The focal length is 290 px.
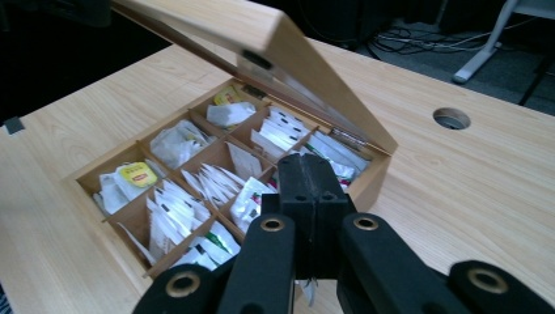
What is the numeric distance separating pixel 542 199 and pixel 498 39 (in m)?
1.78

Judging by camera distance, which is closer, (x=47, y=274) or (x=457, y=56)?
(x=47, y=274)

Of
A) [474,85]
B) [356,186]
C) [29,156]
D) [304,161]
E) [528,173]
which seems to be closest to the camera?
[304,161]

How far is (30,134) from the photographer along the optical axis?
1.433ft

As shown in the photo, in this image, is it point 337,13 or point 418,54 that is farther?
point 418,54

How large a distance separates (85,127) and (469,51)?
210.0 cm

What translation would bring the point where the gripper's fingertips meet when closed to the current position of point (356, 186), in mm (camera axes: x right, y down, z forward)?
(61, 19, 136)

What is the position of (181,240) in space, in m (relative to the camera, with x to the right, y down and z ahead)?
(-0.079, 0.069, 0.235)

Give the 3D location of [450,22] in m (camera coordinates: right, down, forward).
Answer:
(1.151, -0.887, 1.869)

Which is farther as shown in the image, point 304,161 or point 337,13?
point 337,13

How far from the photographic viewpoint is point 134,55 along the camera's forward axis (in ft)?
3.52

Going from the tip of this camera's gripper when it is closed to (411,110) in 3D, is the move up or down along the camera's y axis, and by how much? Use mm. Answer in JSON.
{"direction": "up", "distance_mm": 76}

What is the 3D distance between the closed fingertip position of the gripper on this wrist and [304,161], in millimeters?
9

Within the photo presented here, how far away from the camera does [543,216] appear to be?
0.976 feet

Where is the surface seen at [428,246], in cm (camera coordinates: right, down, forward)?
(15.2, 9.0, 28.4)

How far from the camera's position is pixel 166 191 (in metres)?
0.26

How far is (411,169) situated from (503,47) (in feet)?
6.48

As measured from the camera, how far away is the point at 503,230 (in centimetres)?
28.9

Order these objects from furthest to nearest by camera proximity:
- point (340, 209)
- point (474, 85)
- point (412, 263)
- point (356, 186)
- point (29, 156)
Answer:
point (474, 85) → point (29, 156) → point (356, 186) → point (340, 209) → point (412, 263)

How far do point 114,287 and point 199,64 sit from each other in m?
0.41

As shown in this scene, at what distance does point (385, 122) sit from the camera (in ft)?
1.34

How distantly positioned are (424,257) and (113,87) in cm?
55.2

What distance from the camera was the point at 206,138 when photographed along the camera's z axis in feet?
1.05

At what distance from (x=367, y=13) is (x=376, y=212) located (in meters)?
1.71

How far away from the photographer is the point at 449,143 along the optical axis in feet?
1.23

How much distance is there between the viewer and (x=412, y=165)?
35.5 centimetres

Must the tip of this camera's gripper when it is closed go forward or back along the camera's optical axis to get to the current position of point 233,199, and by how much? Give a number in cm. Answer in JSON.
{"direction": "forward", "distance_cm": 13.5}
